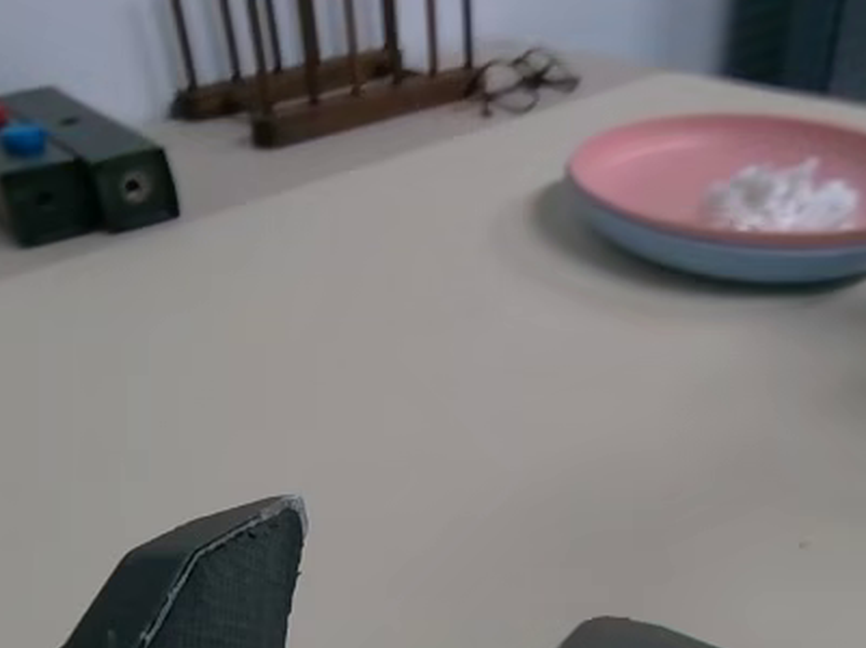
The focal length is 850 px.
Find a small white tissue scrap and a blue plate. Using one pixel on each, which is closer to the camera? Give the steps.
Small white tissue scrap: pixel (765, 197), depth ~ 42.9 cm
Blue plate: pixel (754, 264), depth ~ 39.0 cm
Compare the depths: 39.0 < 42.9
Answer: blue plate
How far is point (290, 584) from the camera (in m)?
0.10
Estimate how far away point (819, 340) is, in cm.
36.7
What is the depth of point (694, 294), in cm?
40.3
